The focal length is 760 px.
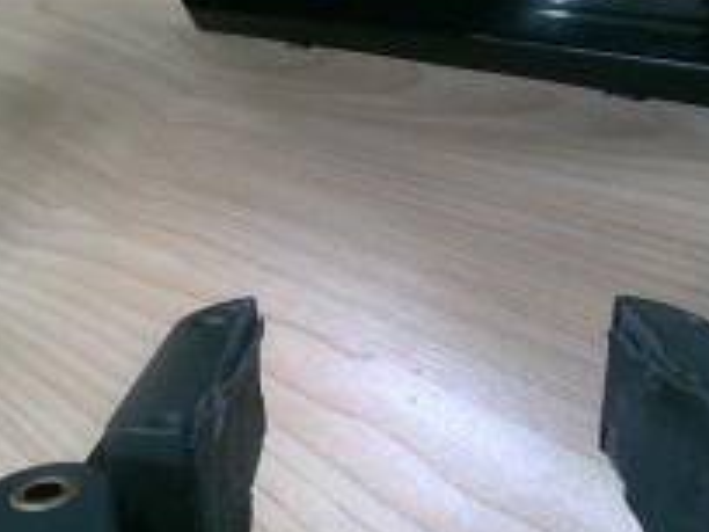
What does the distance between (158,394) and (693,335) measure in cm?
6.0

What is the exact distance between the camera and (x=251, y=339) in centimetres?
9.3

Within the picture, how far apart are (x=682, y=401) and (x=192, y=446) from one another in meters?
0.050

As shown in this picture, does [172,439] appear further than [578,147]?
No

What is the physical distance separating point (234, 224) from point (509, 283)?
9.7 centimetres

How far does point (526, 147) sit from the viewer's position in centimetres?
21.7

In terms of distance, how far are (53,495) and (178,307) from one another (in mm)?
168

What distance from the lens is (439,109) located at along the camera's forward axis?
0.240 metres

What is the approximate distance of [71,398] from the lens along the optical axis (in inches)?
9.03

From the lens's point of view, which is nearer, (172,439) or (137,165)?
(172,439)

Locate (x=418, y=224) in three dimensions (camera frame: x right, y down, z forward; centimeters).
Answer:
(1.8, -1.2, 21.5)

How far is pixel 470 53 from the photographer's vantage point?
24.0 centimetres

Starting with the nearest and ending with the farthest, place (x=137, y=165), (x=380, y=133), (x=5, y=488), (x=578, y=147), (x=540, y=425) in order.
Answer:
(x=5, y=488), (x=540, y=425), (x=578, y=147), (x=380, y=133), (x=137, y=165)

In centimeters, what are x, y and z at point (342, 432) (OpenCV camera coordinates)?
(-0.3, 4.1, 18.5)

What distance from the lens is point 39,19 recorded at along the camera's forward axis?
15.68 inches

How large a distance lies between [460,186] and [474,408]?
71 mm

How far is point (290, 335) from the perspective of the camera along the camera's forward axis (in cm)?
21.0

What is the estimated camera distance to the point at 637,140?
0.202m

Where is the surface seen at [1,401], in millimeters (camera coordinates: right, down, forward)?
(-113, 43, 241)

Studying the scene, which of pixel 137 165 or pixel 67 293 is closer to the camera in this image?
pixel 67 293

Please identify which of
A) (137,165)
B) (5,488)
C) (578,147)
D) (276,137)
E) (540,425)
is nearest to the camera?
(5,488)

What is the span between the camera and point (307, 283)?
0.219 m

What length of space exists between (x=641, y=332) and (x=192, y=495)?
0.180 ft
